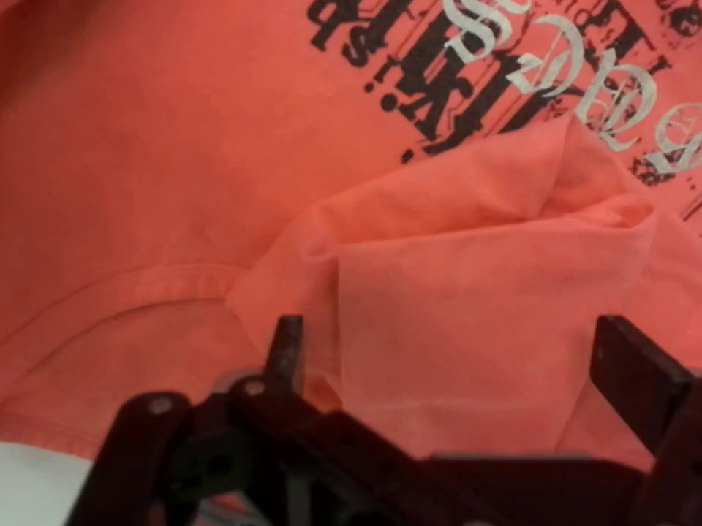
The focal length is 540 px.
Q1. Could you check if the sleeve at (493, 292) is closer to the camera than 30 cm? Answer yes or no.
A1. yes

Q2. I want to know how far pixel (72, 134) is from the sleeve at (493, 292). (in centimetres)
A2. 14.5 cm

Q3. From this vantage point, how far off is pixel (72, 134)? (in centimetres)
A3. Estimated at 16.5 cm.

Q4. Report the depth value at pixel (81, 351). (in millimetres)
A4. Depth: 184 mm.

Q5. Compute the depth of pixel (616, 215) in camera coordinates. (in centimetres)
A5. Estimated at 17.8 cm.

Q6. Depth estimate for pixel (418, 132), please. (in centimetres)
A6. Somewhere near 17.2 cm.

